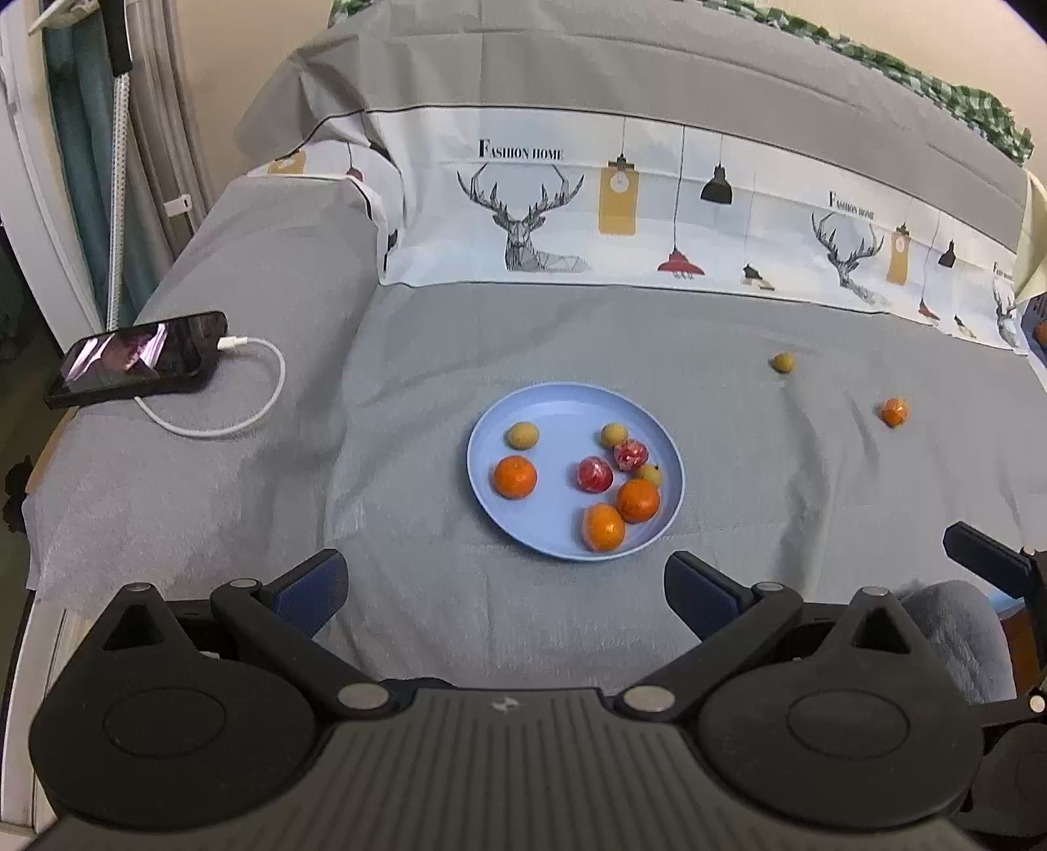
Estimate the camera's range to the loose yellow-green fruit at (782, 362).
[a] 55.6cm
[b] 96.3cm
[a] 55.6cm
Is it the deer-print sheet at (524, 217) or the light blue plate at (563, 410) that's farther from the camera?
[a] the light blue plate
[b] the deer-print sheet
[b] the deer-print sheet
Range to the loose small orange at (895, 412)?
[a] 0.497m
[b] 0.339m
[a] 0.497m
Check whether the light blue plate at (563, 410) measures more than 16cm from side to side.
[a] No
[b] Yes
[b] Yes
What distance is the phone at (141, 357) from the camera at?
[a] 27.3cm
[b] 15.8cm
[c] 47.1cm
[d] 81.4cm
[a] 27.3cm
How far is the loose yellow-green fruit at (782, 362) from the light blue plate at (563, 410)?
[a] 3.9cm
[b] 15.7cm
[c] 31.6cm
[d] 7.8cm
[c] 31.6cm
